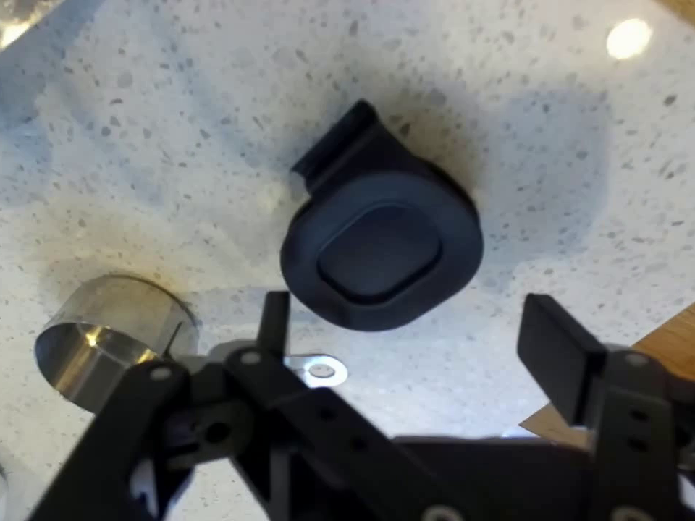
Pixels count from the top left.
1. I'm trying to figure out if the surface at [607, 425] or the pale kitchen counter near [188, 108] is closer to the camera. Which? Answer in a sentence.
Between the surface at [607, 425] and the pale kitchen counter near [188, 108], the one more in the foreground is the surface at [607, 425].
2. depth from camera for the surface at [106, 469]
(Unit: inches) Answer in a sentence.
From the lens, the surface at [106, 469] is about 3.2 inches away.
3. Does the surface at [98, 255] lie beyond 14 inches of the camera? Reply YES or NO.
NO
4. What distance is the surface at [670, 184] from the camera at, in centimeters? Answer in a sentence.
From where the picture was taken, the surface at [670, 184] is about 15.9 centimeters away.
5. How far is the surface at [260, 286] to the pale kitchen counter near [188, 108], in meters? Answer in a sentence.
The segment joining the surface at [260, 286] and the pale kitchen counter near [188, 108] has a length of 0.070 meters.
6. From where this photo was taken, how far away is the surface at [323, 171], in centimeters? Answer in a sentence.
The camera is separated from the surface at [323, 171] by 15.6 centimeters.
